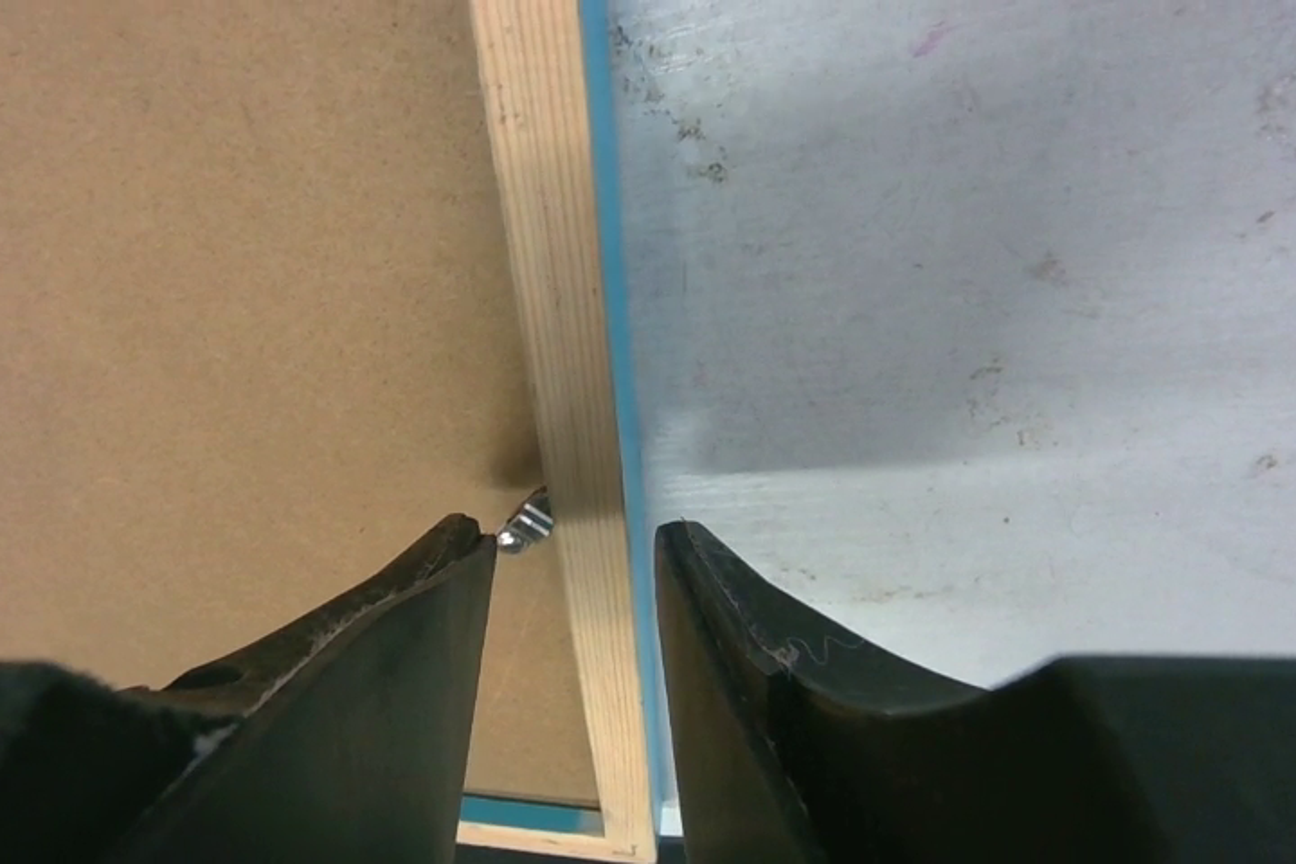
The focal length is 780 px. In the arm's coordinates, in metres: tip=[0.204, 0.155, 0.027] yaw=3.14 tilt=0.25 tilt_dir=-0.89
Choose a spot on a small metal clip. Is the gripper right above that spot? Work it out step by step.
Small metal clip: pixel (526, 524)
Spot straight below the gripper: (568, 525)
Offset right in the image ≈ -0.010 m
Offset up in the image ≈ -0.009 m
Image right, in the arm's axes = (cos(yaw), sin(yaw)) = (cos(3.14), sin(3.14)) = (-1.000, 0.002)
Image up, in the arm's axes = (-sin(yaw), cos(yaw)) = (-0.002, -1.000)
Move = offset right × image right + offset up × image up = -0.010 × (-1.000, 0.002) + (-0.009) × (-0.002, -1.000) = (0.010, 0.009) m
Target = tip + move = (0.204, 0.155) + (0.010, 0.009) = (0.214, 0.164) m
Distance to move = √(0.010² + 0.009²) = 0.013 m
Lined up (within 0.02 m)? 0.013 < 0.02, so yes
